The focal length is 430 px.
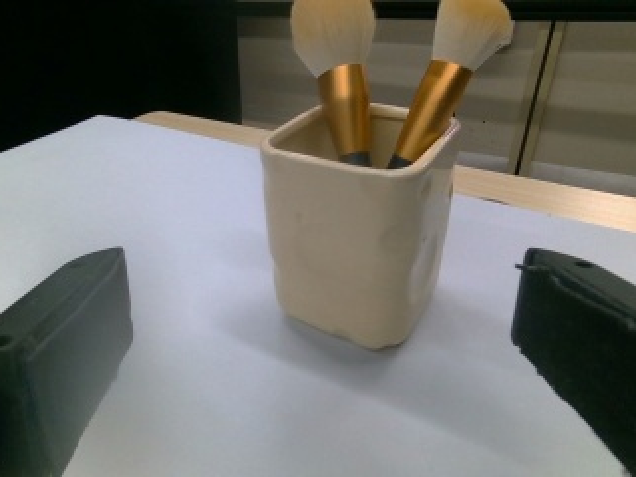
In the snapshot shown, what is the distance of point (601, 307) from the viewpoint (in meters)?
0.072

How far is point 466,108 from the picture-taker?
140.6 cm

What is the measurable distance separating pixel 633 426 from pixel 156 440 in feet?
0.622

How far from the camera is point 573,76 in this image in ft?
4.063

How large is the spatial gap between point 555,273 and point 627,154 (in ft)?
4.800

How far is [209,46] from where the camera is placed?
127.4 cm

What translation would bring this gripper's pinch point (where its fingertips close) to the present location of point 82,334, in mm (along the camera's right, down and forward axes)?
(-38, 10, -45)

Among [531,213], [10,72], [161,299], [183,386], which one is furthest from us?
[10,72]

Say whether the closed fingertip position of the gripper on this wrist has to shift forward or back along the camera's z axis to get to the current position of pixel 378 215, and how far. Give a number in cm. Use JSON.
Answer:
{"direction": "forward", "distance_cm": 7.2}

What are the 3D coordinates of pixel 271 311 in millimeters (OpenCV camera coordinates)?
(-29, 45, 267)

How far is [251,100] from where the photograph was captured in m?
1.783

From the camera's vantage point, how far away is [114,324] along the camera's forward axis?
0.079 m

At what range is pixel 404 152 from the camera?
20.9 cm

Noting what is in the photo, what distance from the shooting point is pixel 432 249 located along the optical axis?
22.4 cm

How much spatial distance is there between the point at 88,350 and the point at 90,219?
339 millimetres

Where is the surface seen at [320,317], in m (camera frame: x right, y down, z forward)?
(0.001, 0.043, 0.237)

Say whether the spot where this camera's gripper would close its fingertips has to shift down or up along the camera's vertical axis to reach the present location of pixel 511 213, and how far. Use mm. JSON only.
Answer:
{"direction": "up", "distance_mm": 26}

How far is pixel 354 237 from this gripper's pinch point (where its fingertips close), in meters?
0.084

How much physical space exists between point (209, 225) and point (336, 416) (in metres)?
0.199

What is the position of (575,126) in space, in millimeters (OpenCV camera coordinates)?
(738, -324, 1299)

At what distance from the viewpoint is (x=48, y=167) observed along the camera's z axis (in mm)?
464

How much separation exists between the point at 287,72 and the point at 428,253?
5.117ft

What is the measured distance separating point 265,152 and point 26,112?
38.59 inches

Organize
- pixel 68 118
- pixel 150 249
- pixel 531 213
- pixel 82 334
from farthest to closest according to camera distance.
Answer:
1. pixel 68 118
2. pixel 531 213
3. pixel 150 249
4. pixel 82 334

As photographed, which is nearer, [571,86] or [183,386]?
[183,386]

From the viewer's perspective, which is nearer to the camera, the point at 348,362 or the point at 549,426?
the point at 549,426

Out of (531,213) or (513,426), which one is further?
(531,213)
